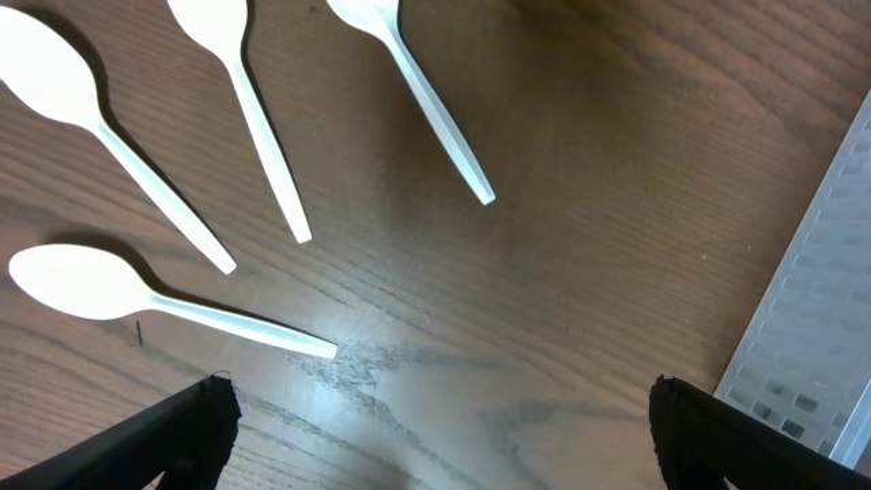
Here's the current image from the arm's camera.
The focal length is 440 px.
- Swiping the cutlery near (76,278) away from the gripper: right or left, from the camera's view?
- left
- To come at the cutlery from its side facing away from the gripper, should you approach it from its right or left, in the camera's view?
- left
